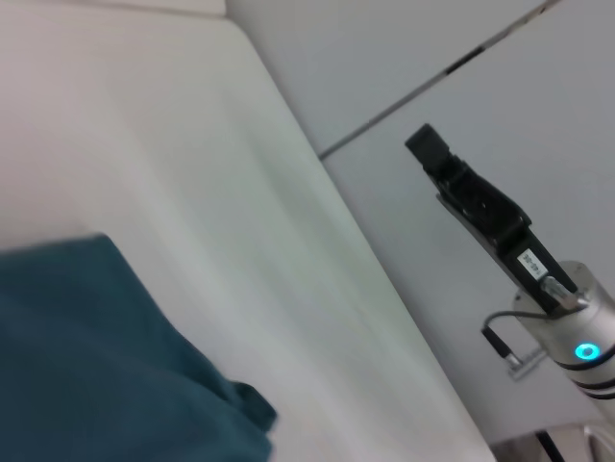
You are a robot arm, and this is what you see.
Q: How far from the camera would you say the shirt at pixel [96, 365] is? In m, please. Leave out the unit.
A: 0.317
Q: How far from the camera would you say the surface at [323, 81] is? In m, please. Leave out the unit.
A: 0.618
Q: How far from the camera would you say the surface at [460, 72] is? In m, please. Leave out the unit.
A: 0.552
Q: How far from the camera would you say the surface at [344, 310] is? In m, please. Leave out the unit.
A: 0.542
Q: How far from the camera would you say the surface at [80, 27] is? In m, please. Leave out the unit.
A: 0.437
